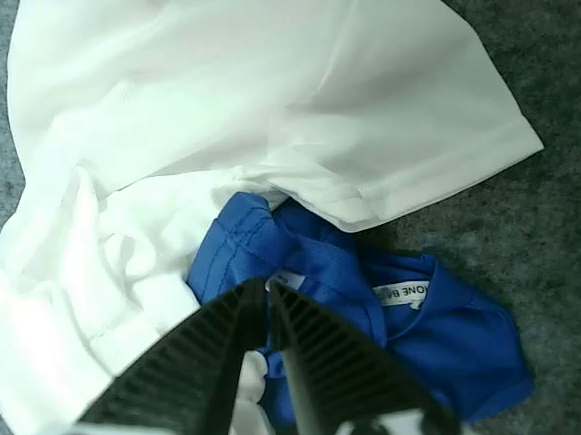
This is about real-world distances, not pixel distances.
Any idea how far the spot at <323, 13> is from the spot at <528, 148>? Roughly is fine.
4 inches
Any idea how far the spot at <320, 213> is from the spot at <421, 191>?
A. 9 inches
B. 4 inches
C. 2 inches
C.
Any idea how far the spot at <279, 127> is from the spot at <250, 239>?
A. 2 inches
B. 1 inch
A.
Compare the depth of the spot at <250, 239> and the spot at <279, 127>; which is closer to the camera?
A. the spot at <250, 239>
B. the spot at <279, 127>
A.
From the camera, how far is the spot at <307, 217>?
A. 4 inches
B. 7 inches
C. 2 inches
D. 1 inch
B.
Looking at this photo, what's the depth of the spot at <421, 191>?
A. 11 inches
B. 5 inches
C. 16 inches
D. 7 inches
D.
Could you check if the spot at <320, 213> is closer to the camera than 5 inches?
A. No
B. Yes
A.
